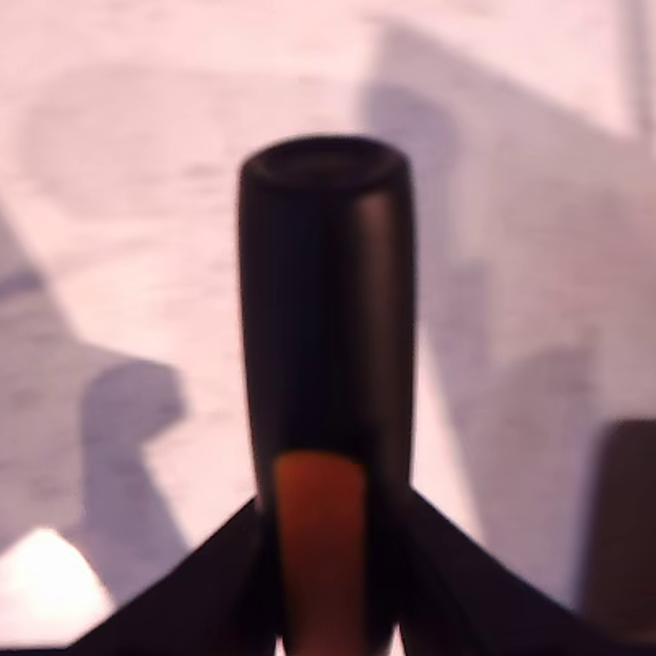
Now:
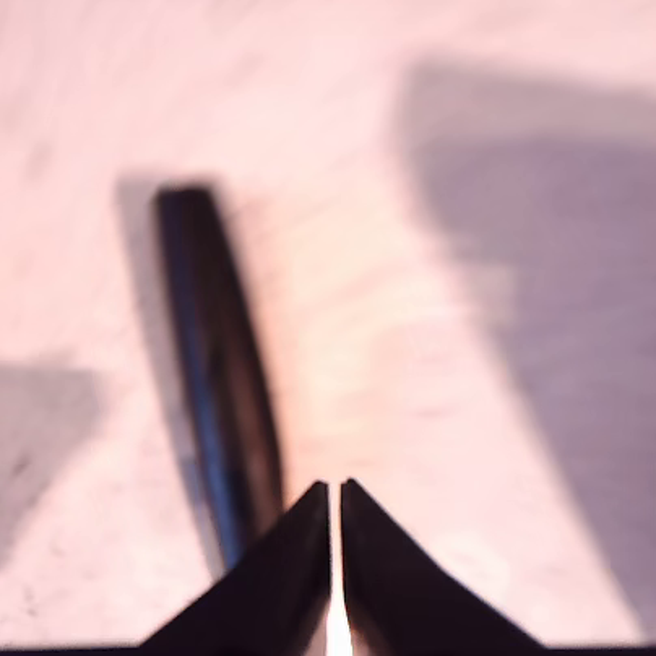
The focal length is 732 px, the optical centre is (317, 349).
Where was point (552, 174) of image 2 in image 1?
[501, 189]
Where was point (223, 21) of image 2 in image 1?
out of view
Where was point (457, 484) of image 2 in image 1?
hidden
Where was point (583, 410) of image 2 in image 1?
[500, 448]
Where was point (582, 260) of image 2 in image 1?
[514, 287]
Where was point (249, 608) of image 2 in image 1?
on the gripper
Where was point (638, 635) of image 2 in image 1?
out of view
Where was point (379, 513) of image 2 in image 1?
on the gripper
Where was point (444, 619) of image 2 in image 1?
on the gripper
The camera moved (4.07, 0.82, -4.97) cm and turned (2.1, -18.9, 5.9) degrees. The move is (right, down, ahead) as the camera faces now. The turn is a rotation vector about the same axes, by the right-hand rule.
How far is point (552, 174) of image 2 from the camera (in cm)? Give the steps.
Match in image 1: (501, 189)
Lens distortion: small
Corrected for the turn = (501, 189) rotated by (-2.1, 18.9, -5.9) degrees = (769, 161)
Disparity in x = 769 - 552 = 217 px
Pixels from centre = 769 - 317 = 452 px
Depth = (focal length × move right - pixels from centre × move ahead) / disparity = (732 × 4.07 - 452 × (-4.97)) / 217 = (2979.24 - (-2246.44)) / 217 = 5225.68 / 217 = 24.1 cm
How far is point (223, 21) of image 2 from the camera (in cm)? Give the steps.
Match in image 1: out of view, so can't triangulate
Estimated depth ≈ 19.9 cm
